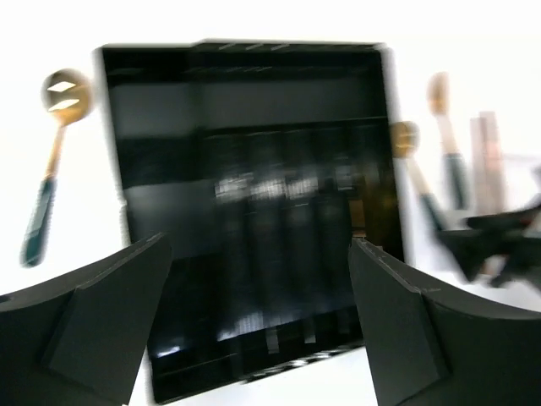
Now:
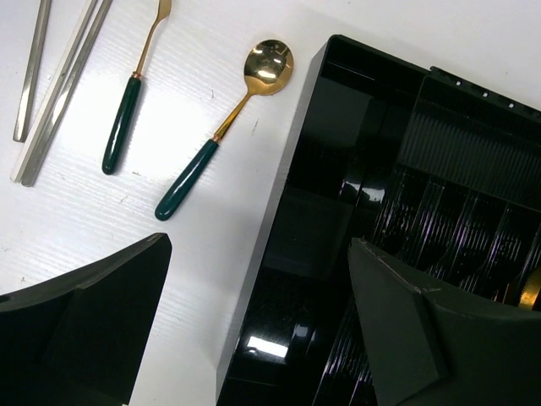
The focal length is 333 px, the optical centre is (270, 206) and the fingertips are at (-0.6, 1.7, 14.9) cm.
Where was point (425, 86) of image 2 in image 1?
[200, 60]
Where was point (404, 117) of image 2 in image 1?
[197, 91]
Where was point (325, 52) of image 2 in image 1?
[102, 63]
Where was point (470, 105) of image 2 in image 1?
[247, 60]
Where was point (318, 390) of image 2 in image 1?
[236, 352]
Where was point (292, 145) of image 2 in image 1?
[113, 151]
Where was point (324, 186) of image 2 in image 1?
[160, 175]
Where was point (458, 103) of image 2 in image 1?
[239, 62]
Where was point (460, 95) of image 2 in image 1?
[231, 55]
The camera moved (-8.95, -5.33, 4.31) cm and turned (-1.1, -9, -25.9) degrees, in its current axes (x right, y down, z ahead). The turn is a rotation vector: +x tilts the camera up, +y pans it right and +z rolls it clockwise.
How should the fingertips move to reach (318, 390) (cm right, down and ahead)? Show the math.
Match in image 1: (236, 352)
Lens distortion: small
Corrected for the turn = (236, 352) rotated by (1.1, 9, 25.9) degrees = (229, 325)
Disparity in x = 229 − 318 = -89 px
Pixels from centre = 229 − 270 = -41 px
Depth = (focal length × move right − pixels from centre × move ahead) / disparity = (333 × (-8.95) − (-41) × 4.31) / (-89) = (-2980.35 − (-176.71)) / (-89) = -2803.64 / (-89) = 31.5 cm
Right of the camera ≈ 4.6 cm
Down from the camera ≈ 17.6 cm
Offset = (right, down, depth) − fingertips = (4.6, 17.6, 31.5) − (-0.6, 1.7, 14.9) = (5.2, 15.9, 16.6) cm
If I closed now, would that point be between the fingertips? no
